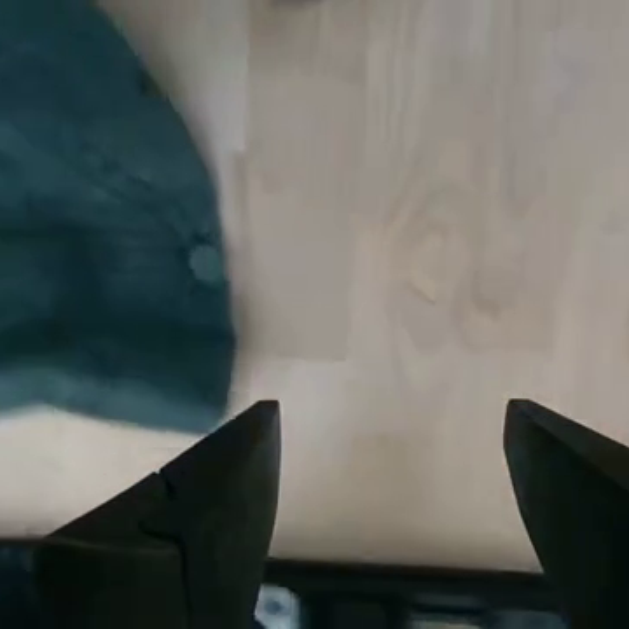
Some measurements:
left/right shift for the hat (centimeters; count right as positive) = -14
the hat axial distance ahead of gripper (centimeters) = 12
